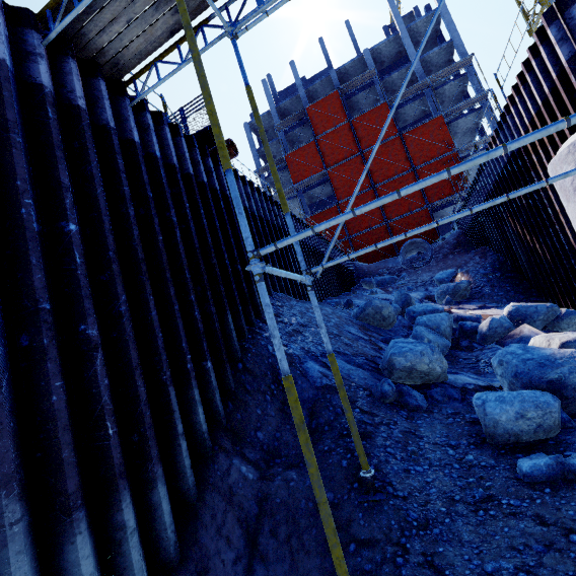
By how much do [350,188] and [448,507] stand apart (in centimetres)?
3421

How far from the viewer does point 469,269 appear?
16.4 m

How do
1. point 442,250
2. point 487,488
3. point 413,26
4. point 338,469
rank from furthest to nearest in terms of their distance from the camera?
point 413,26
point 442,250
point 338,469
point 487,488

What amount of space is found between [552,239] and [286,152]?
104ft

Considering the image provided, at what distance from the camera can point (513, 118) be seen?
1047cm

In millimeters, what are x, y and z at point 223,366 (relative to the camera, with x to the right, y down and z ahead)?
(-1163, 1412, 5745)

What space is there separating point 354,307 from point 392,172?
2496cm

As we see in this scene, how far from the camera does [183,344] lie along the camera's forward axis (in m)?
4.93

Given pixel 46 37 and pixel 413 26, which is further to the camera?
pixel 413 26

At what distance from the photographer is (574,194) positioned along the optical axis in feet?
17.0

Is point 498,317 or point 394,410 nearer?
point 394,410

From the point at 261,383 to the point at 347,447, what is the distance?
1939mm

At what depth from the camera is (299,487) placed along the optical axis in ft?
13.8

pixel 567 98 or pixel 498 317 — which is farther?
pixel 498 317

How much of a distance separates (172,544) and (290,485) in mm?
1534

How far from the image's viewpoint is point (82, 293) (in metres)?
3.66

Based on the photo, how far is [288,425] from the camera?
5325 millimetres

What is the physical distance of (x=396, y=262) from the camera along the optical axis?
28411 millimetres

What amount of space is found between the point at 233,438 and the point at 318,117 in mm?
38308

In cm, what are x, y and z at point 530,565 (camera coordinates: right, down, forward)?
(195, 224, 264)

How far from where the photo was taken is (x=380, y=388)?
5.74 m

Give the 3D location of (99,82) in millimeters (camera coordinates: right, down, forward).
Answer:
(-3054, -3321, 5215)

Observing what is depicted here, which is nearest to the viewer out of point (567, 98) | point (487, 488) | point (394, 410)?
point (487, 488)
